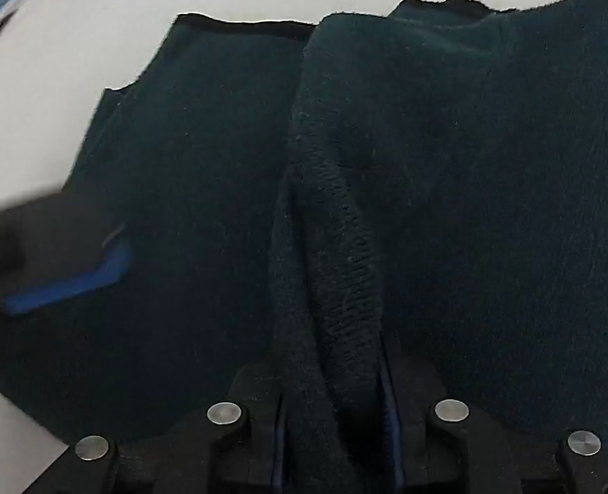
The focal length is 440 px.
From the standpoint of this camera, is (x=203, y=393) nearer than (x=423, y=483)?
No

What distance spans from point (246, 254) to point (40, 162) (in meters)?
0.26

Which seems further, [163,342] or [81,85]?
[81,85]

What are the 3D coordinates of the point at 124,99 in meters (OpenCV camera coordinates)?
(-0.148, -0.117, 0.321)

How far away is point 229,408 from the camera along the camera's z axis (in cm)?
8.5

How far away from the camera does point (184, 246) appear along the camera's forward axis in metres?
0.24

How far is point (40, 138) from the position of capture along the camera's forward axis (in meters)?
0.36

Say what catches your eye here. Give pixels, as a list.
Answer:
- dark green garment (521,189)

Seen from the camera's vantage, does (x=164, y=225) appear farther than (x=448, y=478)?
Yes

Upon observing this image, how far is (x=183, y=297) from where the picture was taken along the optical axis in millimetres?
224

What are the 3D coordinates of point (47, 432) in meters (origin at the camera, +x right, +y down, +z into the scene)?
(-0.167, 0.121, 0.228)

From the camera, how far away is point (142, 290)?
0.23 metres

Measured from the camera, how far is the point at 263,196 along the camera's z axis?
0.755 ft

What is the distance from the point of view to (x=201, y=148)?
264mm

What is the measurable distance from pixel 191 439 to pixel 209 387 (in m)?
0.13

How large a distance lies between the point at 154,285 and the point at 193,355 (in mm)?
50

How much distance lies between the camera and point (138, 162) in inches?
11.09
